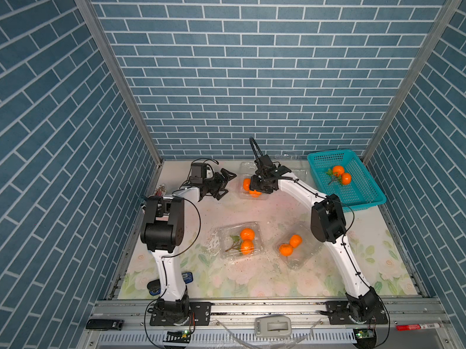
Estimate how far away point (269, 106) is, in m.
1.014
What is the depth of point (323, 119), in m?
1.068
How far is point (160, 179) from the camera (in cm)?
115.3
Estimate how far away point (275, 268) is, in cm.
85.5
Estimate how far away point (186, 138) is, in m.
1.159
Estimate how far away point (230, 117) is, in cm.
106.0
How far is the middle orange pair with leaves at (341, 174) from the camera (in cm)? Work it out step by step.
Endpoints: (331, 168), (351, 180)
True size: about 11.3 cm
Size in pixels = sqrt((351 - 331)^2 + (180 - 168)^2) = 23 px
Focal length: about 220 px
Depth = focal length * true size / size in pixels = 220 * 11.3 / 23 = 108.1 cm
